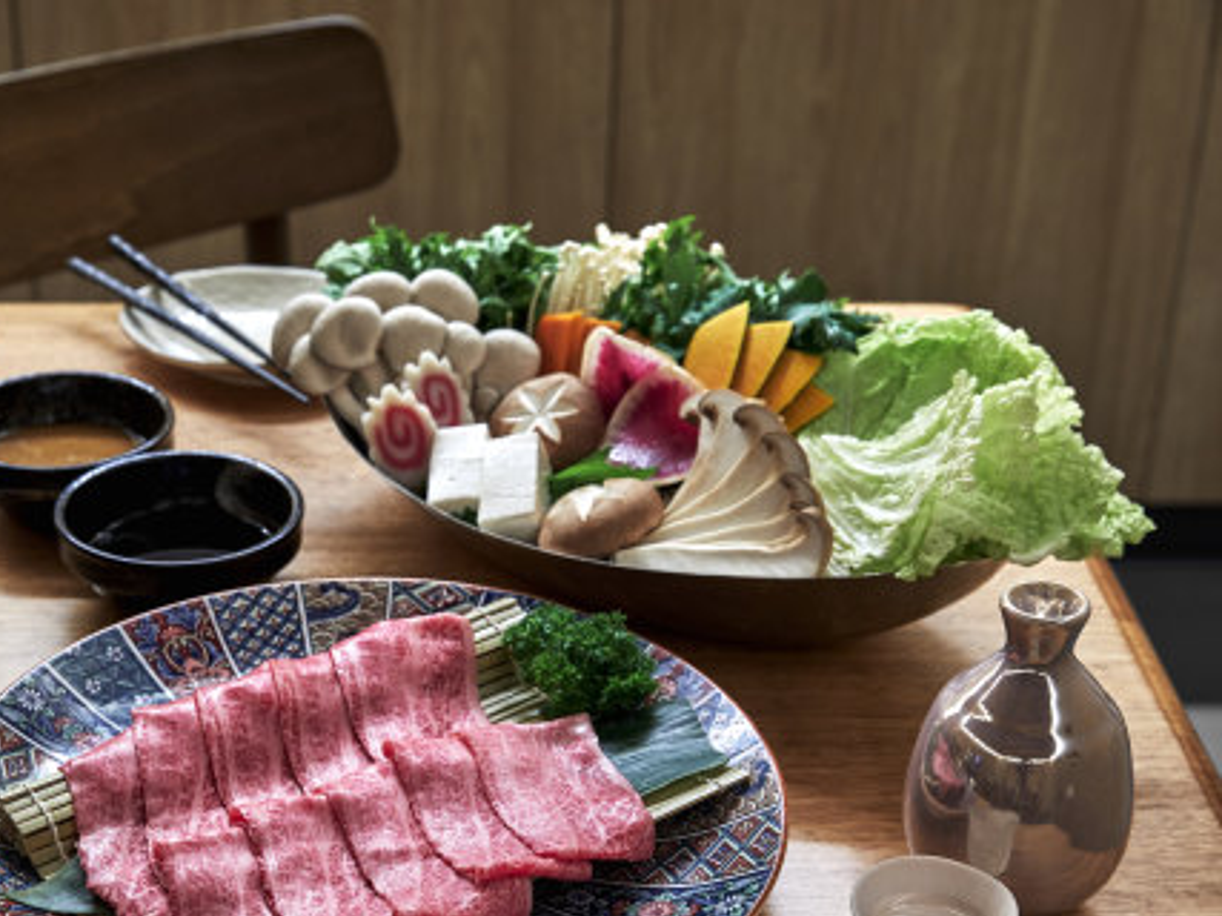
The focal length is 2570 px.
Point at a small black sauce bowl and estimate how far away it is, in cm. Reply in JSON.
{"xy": [178, 525], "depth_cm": 114.1}
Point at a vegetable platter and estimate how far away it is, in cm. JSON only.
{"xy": [702, 425], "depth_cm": 107.3}
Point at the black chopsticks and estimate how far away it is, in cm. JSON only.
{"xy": [181, 324], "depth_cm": 128.4}
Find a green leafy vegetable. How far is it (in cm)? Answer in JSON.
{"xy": [960, 453], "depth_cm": 103.6}
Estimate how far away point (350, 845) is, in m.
0.92
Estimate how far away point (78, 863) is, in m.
0.93
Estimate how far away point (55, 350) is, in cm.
134.9
